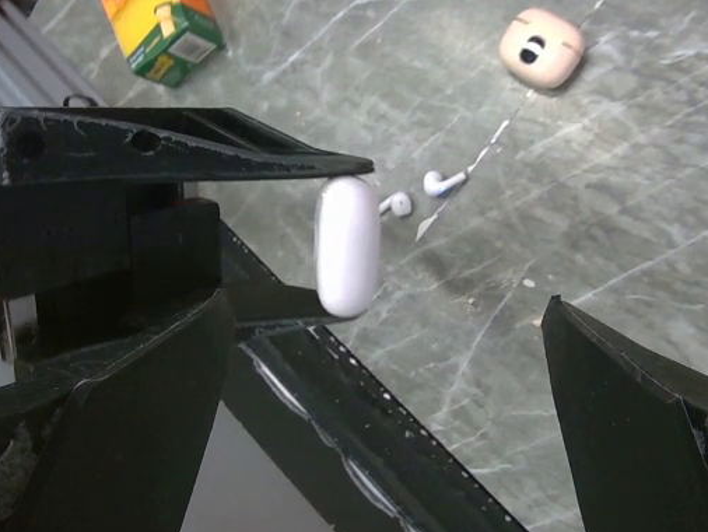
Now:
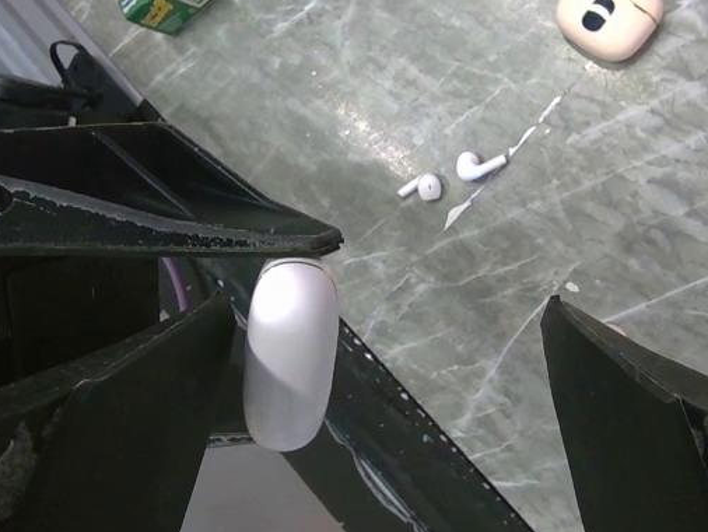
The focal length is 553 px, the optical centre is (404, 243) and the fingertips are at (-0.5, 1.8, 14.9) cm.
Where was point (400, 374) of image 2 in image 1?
[382, 375]
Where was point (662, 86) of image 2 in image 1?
[590, 106]
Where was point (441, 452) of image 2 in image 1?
[422, 446]
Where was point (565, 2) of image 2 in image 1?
[506, 42]
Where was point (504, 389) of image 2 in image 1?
[475, 381]
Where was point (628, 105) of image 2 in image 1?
[564, 124]
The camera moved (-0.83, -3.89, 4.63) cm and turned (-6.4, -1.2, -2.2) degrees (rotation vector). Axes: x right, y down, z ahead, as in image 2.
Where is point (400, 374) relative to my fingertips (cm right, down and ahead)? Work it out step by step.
Same point in image 1: (382, 375)
Lens distortion: small
Without the rotation = (382, 375) rotated by (6.4, 1.2, 2.2) degrees = (390, 310)
Disparity in y = 310 - 374 = -64 px
Pixels from centre = 310 - 243 = 67 px
Depth = (focal length * move down - pixels from centre * move ahead) / disparity = (553 * (-3.89) - 67 * 4.63) / (-64) = (-2151.17 - 310.21) / (-64) = -2461.38 / (-64) = 38.5 cm
Right of the camera = (x - centre x) * depth / focal length = (400 - 404) * 38.5 / 553 = -0.3 cm
Down from the camera = (y - centre y) * depth / focal length = (374 - 243) * 38.5 / 553 = 9.1 cm
From the fingertips = (right, down, depth) - fingertips = (-0.3, 9.1, 38.5) - (-0.5, 1.8, 14.9) = (0.2, 7.3, 23.6) cm
Would closing now pinch that exact spot? no
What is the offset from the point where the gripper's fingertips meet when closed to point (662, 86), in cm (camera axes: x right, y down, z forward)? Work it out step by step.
Same point in image 1: (590, 106)
Lens distortion: small
Without the rotation = (590, 106) rotated by (6.4, 1.2, 2.2) degrees = (616, 45)
Disparity in x = 616 - 662 = -46 px
Pixels from centre = 616 - 404 = 212 px
Depth = (focal length * move right - pixels from centre * move ahead) / disparity = (553 * (-0.83) - 212 * 4.63) / (-46) = (-458.99 - 981.56) / (-46) = -1440.55 / (-46) = 31.3 cm
Right of the camera = (x - centre x) * depth / focal length = (662 - 404) * 31.3 / 553 = 14.6 cm
Down from the camera = (y - centre y) * depth / focal length = (86 - 243) * 31.3 / 553 = -8.9 cm
From the fingertips = (right, down, depth) - fingertips = (14.6, -8.9, 31.3) - (-0.5, 1.8, 14.9) = (15.1, -10.7, 16.4) cm
Would closing now pinch that exact spot? no
